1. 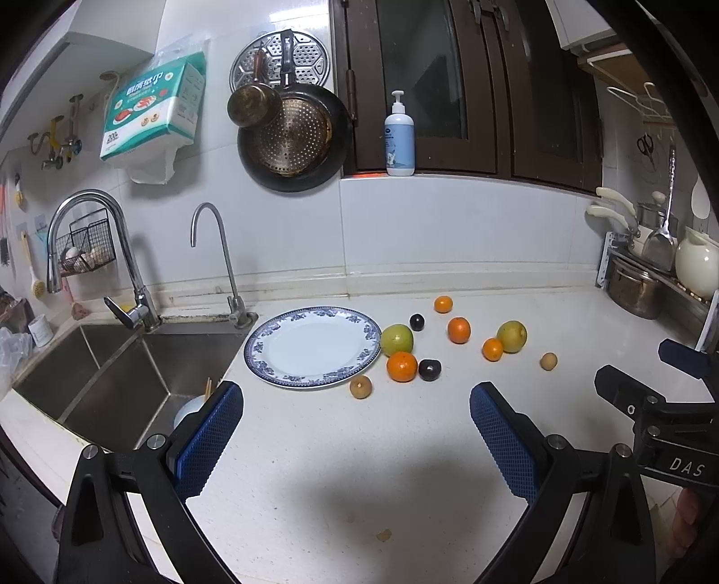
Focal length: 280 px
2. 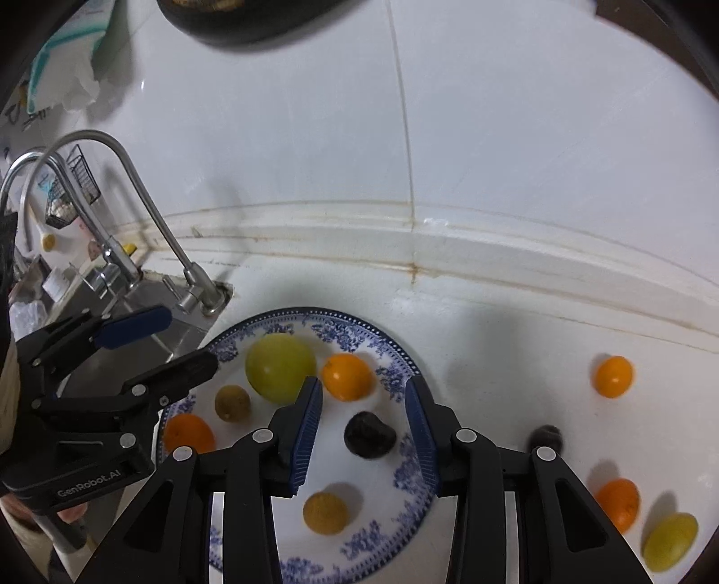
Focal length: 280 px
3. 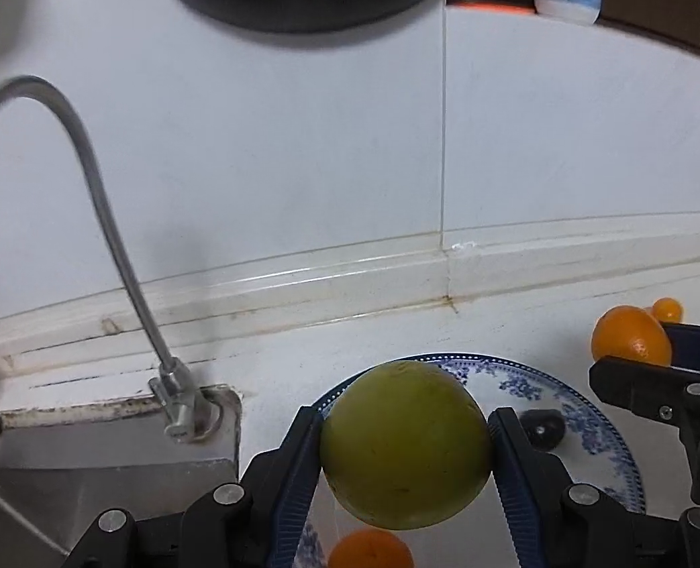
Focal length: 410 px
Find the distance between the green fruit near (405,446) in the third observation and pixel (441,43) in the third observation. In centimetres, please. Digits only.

26.9

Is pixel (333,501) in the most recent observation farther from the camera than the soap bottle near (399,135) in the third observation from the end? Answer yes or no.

no

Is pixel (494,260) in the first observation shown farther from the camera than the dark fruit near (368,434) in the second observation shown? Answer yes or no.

yes

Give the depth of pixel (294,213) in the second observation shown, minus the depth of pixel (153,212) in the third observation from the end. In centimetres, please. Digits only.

-24.3

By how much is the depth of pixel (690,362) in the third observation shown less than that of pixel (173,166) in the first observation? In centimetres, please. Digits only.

31.5

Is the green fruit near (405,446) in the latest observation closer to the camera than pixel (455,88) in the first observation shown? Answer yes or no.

yes

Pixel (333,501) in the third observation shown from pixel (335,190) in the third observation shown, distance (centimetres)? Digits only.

21.7

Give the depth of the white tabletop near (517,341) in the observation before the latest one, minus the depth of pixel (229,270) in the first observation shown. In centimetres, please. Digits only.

-29.7

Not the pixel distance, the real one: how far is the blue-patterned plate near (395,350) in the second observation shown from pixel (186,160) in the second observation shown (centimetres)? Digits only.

33.0

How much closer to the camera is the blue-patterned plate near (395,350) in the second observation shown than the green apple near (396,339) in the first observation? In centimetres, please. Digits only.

18.4

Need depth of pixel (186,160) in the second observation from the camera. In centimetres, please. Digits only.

25.4

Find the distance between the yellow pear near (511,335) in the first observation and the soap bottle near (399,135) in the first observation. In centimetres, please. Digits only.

41.8

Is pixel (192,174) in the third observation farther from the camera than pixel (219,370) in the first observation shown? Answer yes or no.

no

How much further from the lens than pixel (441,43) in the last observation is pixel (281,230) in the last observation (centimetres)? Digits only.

7.0

